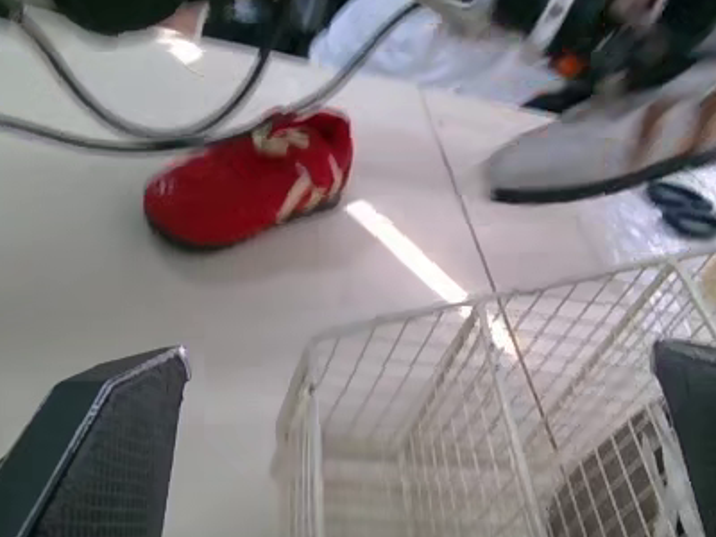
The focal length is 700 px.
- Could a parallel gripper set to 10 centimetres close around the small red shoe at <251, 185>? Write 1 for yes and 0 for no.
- 1
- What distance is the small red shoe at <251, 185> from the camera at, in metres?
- From the viewpoint of this photo, the small red shoe at <251, 185> is 0.457 metres away.
